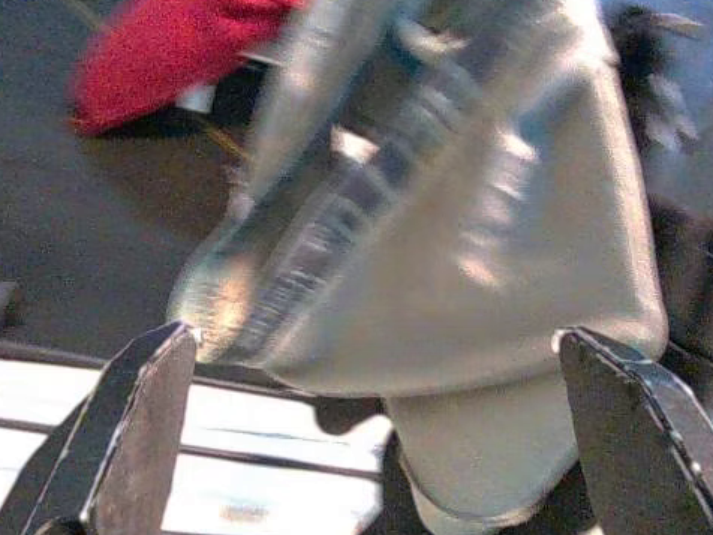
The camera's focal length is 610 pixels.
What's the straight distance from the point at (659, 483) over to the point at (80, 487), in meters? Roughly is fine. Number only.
0.07
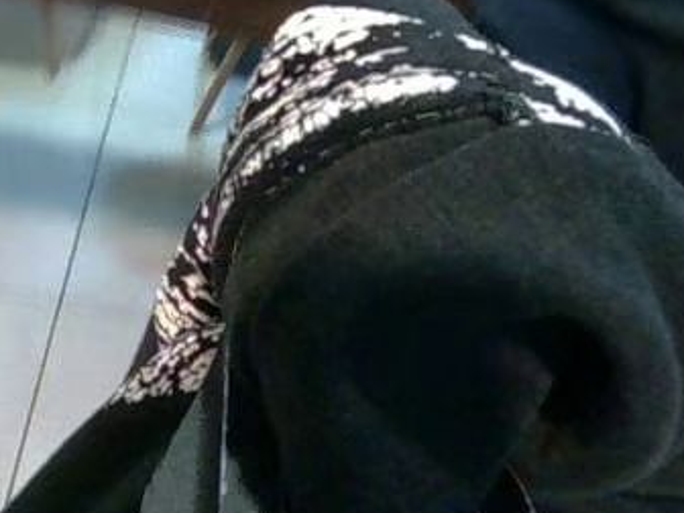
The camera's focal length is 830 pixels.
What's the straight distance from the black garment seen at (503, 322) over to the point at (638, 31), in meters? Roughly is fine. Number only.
0.60
